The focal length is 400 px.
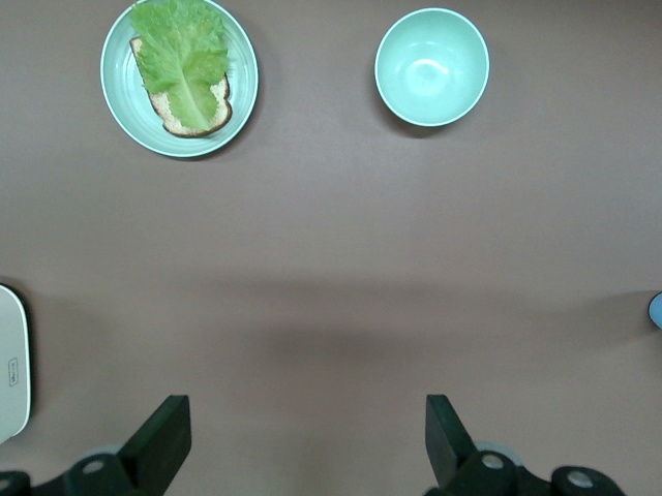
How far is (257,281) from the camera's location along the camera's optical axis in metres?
0.568

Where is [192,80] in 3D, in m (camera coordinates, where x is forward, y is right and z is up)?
(0.497, -0.176, 0.215)

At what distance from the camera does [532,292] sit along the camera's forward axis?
1.857 feet

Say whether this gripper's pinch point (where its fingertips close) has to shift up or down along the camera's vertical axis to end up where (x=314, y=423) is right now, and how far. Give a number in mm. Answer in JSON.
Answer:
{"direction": "down", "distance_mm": 194}

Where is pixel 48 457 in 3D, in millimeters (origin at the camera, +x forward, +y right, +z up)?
(612, -440, -316)

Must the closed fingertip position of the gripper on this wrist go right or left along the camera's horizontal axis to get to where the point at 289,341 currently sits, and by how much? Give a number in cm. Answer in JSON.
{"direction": "left", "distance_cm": 5.5}

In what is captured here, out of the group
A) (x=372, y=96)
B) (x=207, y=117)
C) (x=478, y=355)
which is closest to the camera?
(x=207, y=117)

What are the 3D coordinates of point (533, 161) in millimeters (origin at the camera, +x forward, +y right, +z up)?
(540, 269, 123)

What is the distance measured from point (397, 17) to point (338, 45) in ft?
0.277

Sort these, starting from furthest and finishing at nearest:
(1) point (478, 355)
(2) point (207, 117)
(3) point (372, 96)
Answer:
(1) point (478, 355)
(3) point (372, 96)
(2) point (207, 117)

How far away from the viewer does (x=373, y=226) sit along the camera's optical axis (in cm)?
55.5

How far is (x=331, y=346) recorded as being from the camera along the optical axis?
58.1 centimetres

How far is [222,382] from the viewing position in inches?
23.25

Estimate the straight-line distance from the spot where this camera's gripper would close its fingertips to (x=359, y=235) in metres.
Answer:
0.404

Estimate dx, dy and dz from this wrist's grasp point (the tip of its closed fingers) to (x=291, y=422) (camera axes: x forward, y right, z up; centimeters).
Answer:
(43.4, -5.4, -19.2)

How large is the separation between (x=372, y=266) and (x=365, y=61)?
27.3cm

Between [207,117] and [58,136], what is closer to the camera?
[207,117]

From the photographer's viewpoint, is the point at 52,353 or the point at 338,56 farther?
the point at 52,353

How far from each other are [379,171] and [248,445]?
0.452m

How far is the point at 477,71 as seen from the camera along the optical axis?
0.488m

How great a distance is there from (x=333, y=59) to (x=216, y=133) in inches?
7.19

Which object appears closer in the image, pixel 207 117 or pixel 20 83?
pixel 207 117

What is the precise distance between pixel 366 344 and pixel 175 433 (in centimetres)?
46.0

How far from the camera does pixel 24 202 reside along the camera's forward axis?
0.555m

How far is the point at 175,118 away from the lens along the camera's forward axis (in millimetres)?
510

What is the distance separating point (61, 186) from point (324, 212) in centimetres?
36.7

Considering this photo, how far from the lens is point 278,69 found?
526 mm
